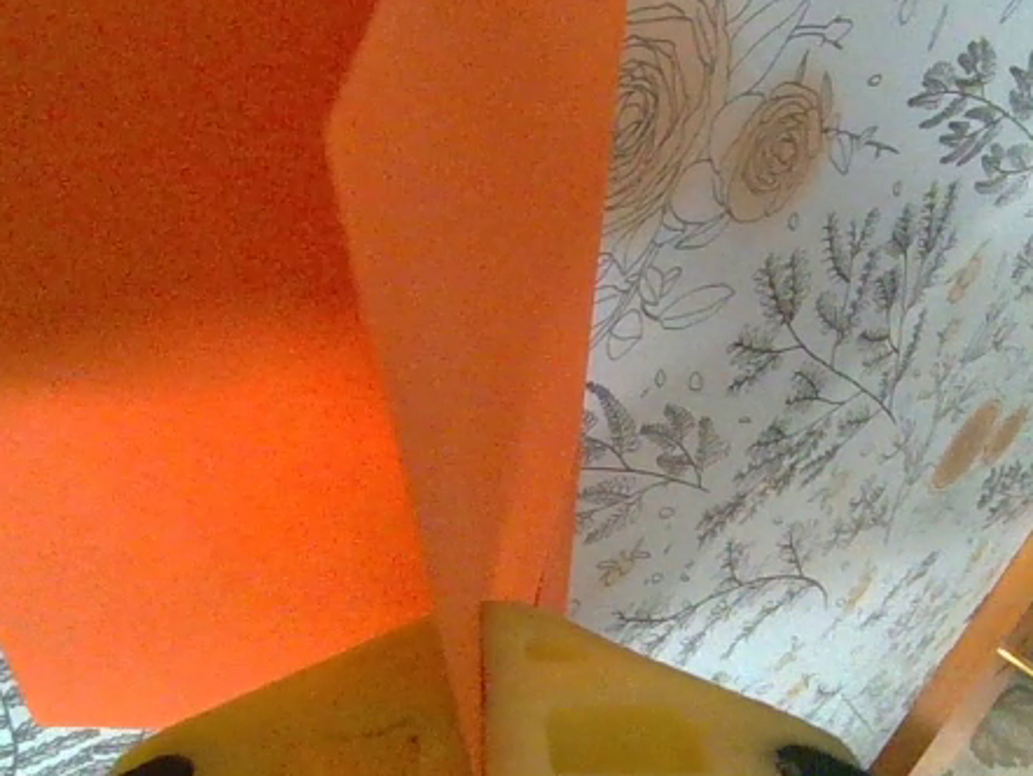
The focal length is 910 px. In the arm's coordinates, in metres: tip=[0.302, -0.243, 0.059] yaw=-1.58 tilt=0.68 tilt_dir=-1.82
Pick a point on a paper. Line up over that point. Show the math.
Paper: at (169, 192)
Where the gripper would land: (321, 478)
Offset right in the picture ≈ -0.009 m
Offset up in the picture ≈ 0.041 m
Picture right, in the arm's axes = (cos(yaw), sin(yaw)) = (cos(-1.58), sin(-1.58)) = (-0.009, -1.000)
Picture up, in the arm's axes = (-sin(yaw), cos(yaw)) = (1.000, -0.009)
Move = offset right × picture right + offset up × picture up = -0.009 × (-0.009, -1.000) + 0.041 × (1.000, -0.009) = (0.041, 0.009) m
Goal = tip + move = (0.302, -0.243) + (0.041, 0.009) = (0.343, -0.234) m
Length of the move = √(0.041² + 0.009²) = 0.042 m
Lined up before the move (within 0.02 m)? 0.042 ≥ 0.02, so no
